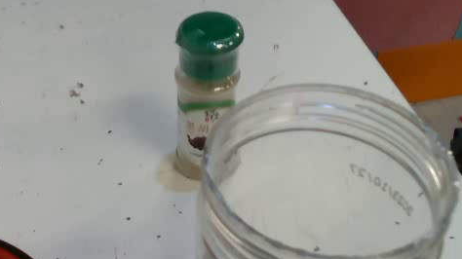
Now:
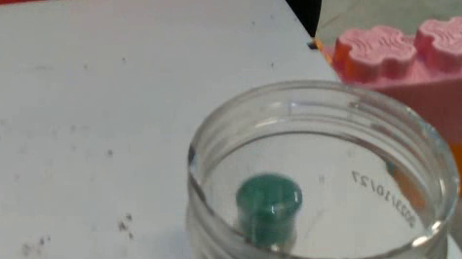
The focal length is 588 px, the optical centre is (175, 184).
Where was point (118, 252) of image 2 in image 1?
[69, 117]
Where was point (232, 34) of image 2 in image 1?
out of view
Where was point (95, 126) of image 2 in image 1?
[45, 0]
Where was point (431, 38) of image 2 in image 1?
out of view
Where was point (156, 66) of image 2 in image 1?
out of view
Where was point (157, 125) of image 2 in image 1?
out of view
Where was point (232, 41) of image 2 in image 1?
out of view
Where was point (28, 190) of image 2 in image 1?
out of view
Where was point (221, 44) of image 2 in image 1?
out of view
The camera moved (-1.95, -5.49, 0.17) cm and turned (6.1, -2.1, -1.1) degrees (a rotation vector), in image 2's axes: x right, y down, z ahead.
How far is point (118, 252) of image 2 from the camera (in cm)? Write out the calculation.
Same point in image 1: (69, 117)
Lens distortion: small
Without the rotation = (69, 117) rotated by (-6.1, 2.1, 1.1) degrees = (92, 178)
Shift in y = 178 - 252 = -74 px
Pixels from centre = 178 - 184 = -6 px
Depth = (focal length × move down - pixels from centre × move ahead) / shift = (588 × (-5.49) - (-6) × 0.17) / (-74) = (-3228.12 - (-1.02)) / (-74) = -3227.1 / (-74) = 43.6 cm
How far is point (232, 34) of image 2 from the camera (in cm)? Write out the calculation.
Same point in image 1: out of view, so can't triangulate
Depth ≈ 66.6 cm
